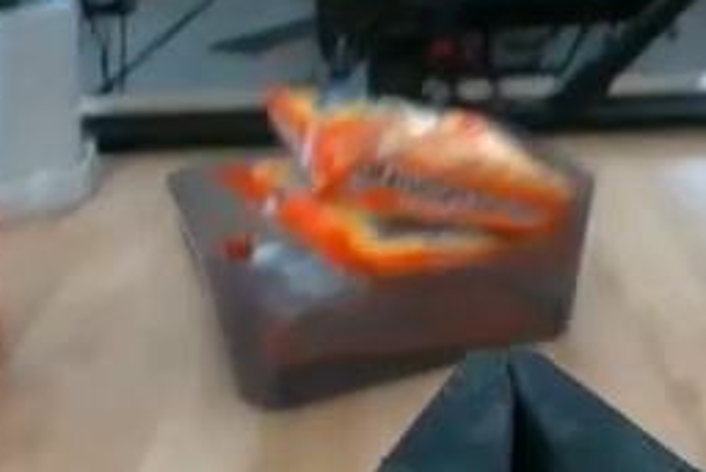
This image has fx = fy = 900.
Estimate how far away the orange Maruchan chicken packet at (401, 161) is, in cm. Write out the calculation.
Real span ≈ 12.9 cm
Endpoints: (301, 148), (569, 183)
Span in pixels = sqrt((569 - 301)^2 + (183 - 148)^2) = 270 px
Distance from the camera = focal length * real span / span in pixels = 900 * 12.9 / 270 = 43.0 cm
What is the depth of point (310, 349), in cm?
39.8
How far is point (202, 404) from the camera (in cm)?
41.5
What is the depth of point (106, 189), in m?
0.680
